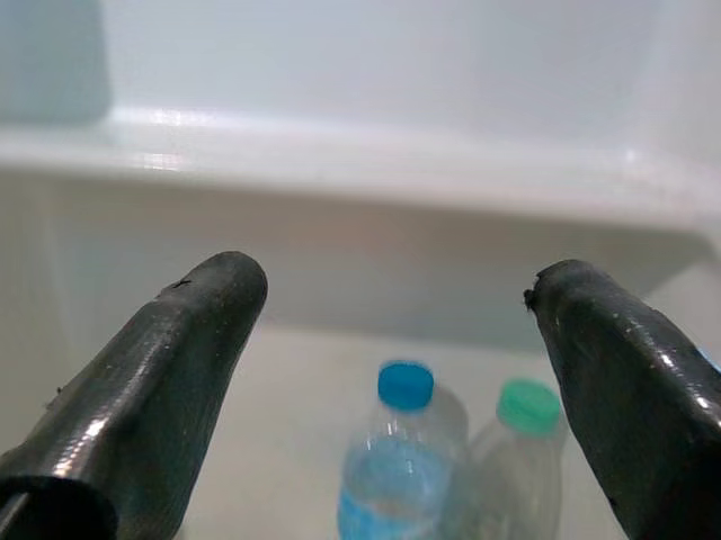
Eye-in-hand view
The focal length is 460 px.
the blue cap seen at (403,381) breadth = 26 mm
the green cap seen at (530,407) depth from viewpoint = 210 mm
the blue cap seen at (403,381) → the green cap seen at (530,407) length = 59 mm
